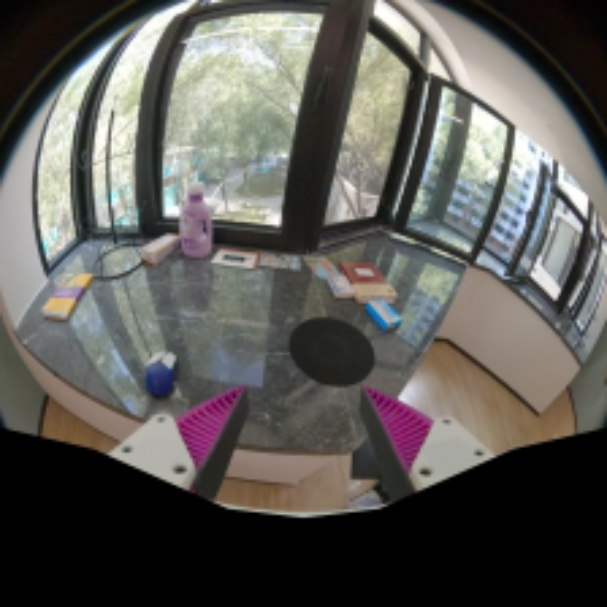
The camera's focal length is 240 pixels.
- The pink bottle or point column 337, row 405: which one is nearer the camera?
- Point column 337, row 405
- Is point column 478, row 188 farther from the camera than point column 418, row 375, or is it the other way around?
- Point column 418, row 375
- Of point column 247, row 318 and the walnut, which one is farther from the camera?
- Not in the image
